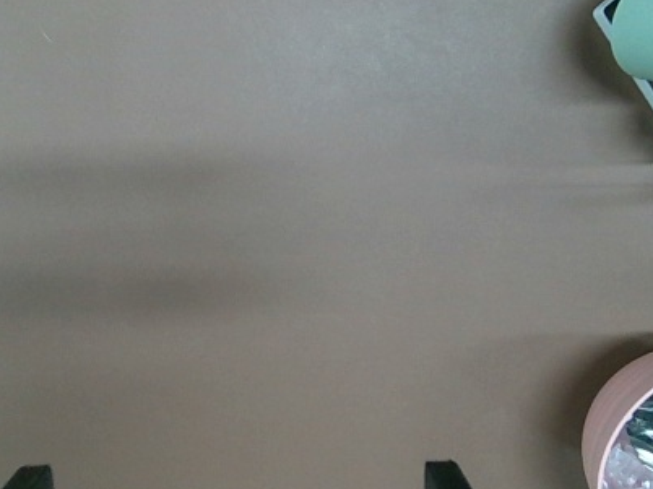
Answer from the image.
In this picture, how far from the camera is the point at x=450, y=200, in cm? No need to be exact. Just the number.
54
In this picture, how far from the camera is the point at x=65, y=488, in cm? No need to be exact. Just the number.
56
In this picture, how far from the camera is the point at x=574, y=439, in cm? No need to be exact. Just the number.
60
